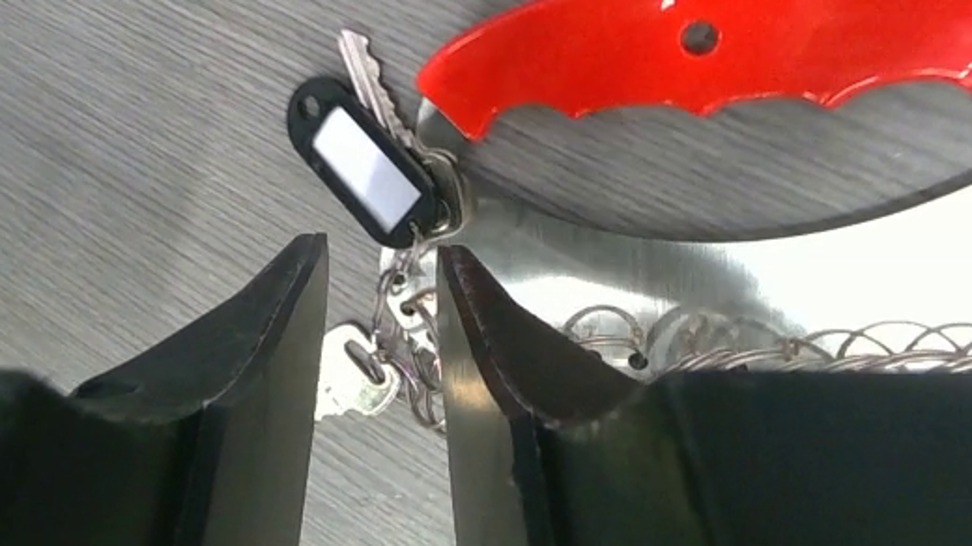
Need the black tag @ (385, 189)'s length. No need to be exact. Approx. 47 mm.
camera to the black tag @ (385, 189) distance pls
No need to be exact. Approx. 170 mm.
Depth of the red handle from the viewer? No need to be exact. Approx. 138 mm.
